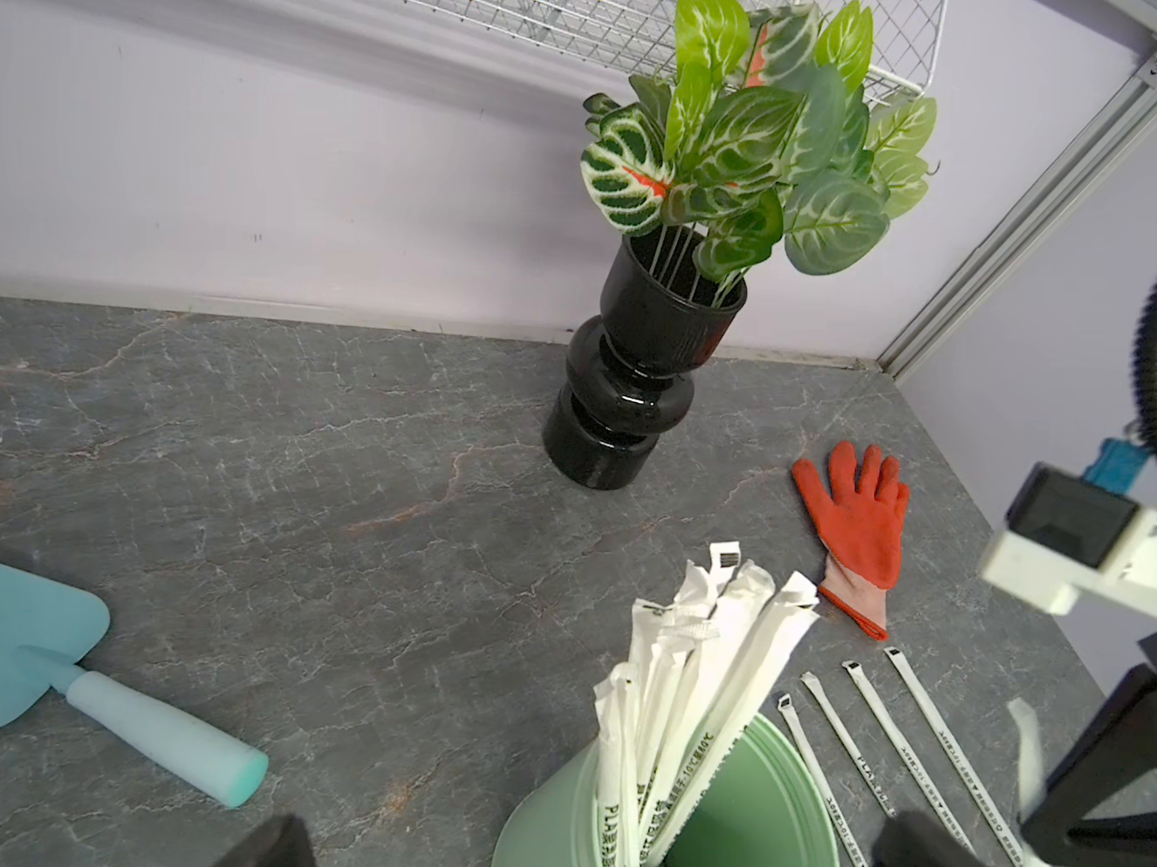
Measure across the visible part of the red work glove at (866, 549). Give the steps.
Real size: about 20.8 cm
Edge pixels: (841, 442), (887, 637)
Size in pixels = sqrt((887 - 841)^2 + (637 - 442)^2) = 200 px
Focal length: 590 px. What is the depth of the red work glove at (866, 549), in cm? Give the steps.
Depth = focal length * real size / size in pixels = 590 * 20.8 / 200 = 61.4 cm
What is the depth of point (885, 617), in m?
0.527
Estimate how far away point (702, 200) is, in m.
0.280
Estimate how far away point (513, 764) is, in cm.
35.7
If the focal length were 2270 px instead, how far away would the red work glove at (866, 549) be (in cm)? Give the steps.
Depth = focal length * real size / size in pixels = 2270 * 20.8 / 200 = 236.1 cm
